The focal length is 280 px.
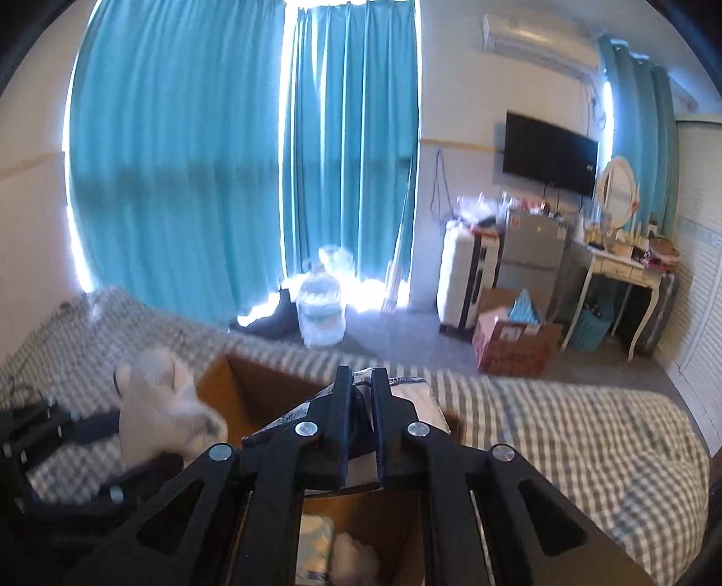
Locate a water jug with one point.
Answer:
[320, 310]

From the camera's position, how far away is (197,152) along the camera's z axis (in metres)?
0.975

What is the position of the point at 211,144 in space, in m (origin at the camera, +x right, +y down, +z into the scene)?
(-0.720, -0.763, 1.039)

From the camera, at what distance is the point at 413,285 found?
197.6 centimetres

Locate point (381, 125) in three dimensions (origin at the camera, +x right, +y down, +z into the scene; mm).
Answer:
(136, -1188, 1586)

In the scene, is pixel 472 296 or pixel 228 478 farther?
pixel 472 296

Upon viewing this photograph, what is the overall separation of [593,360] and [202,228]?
7.863ft

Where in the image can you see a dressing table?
[622, 266]

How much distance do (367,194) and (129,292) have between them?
5.094ft

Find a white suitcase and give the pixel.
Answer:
(460, 283)

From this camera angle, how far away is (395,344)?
62.53 inches

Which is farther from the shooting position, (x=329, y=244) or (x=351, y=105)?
(x=329, y=244)

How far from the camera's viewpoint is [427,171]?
1.620 metres

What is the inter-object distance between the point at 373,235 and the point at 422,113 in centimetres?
93.5

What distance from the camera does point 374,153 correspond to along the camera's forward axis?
1689 mm

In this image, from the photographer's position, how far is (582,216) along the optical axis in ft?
4.414

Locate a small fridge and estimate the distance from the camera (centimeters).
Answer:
(533, 252), 131.2 centimeters

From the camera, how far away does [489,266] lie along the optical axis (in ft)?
4.556

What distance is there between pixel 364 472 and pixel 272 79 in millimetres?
2001

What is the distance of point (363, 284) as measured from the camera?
2.066 metres

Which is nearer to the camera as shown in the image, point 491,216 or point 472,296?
point 491,216
